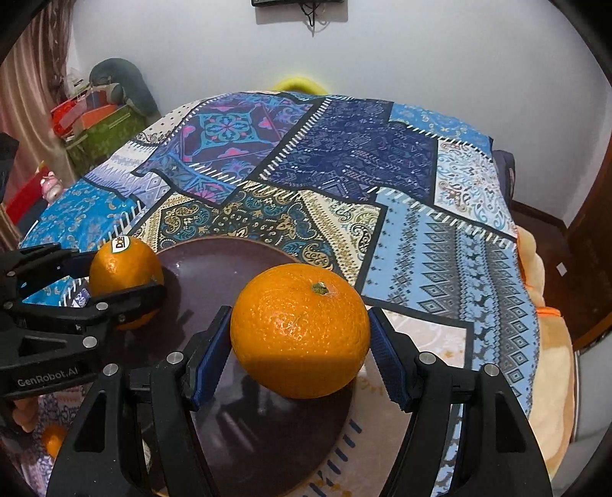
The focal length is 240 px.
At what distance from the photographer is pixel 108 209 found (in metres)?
0.23

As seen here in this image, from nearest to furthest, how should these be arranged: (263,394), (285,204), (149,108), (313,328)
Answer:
(313,328), (263,394), (285,204), (149,108)

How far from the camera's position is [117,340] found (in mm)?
134

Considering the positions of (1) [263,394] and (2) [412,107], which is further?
(2) [412,107]

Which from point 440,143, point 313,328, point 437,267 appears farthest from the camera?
point 440,143

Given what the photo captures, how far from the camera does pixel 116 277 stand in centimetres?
10.8

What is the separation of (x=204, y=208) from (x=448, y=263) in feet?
0.82

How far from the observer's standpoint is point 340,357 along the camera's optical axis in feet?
0.27

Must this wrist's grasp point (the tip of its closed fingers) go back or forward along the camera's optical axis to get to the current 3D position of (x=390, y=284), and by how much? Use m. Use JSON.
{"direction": "forward", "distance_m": 0.044}

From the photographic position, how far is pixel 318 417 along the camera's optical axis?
10.7 centimetres

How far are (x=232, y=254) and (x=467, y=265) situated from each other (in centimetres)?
20.7

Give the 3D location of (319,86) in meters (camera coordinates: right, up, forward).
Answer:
(0.095, 0.776, 0.903)

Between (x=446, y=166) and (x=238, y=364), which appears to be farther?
(x=446, y=166)

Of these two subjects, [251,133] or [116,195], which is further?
[251,133]

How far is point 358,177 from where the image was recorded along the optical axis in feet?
0.81

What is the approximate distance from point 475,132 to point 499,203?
0.517ft

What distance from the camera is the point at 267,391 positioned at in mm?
122

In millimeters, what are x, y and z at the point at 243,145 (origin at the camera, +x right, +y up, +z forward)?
(-79, 153, 305)

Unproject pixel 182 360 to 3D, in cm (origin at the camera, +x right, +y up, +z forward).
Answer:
(-4.0, -3.7, 6.9)

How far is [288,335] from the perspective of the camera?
84mm

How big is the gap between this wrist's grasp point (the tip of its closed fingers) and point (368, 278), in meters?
0.08

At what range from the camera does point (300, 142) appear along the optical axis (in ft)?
1.01

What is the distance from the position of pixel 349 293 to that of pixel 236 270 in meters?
0.10

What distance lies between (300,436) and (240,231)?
0.18 m

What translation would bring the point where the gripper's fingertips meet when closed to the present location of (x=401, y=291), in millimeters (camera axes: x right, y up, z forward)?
(78, 7, 39)

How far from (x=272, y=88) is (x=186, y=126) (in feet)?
2.90

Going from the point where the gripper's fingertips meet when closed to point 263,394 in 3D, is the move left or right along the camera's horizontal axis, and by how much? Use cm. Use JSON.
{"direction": "left", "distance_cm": 2.2}
